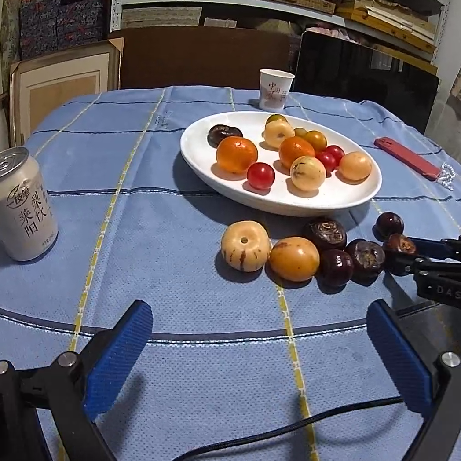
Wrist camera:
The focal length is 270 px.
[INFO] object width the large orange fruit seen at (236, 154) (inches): 1.8
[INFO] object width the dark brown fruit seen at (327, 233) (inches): 1.6
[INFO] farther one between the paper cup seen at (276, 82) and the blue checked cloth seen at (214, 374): paper cup
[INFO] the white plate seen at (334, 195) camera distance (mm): 314
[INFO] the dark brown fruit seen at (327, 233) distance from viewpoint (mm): 241
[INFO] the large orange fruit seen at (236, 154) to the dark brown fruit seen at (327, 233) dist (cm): 12.9
